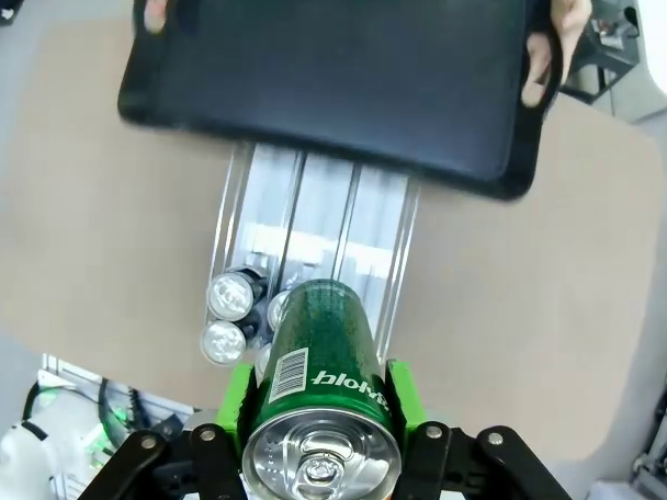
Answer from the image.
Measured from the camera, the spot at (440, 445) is 10 cm away.
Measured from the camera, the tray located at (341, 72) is 36 cm away.
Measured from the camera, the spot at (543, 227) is 54 cm away.
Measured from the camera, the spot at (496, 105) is 35 cm away.
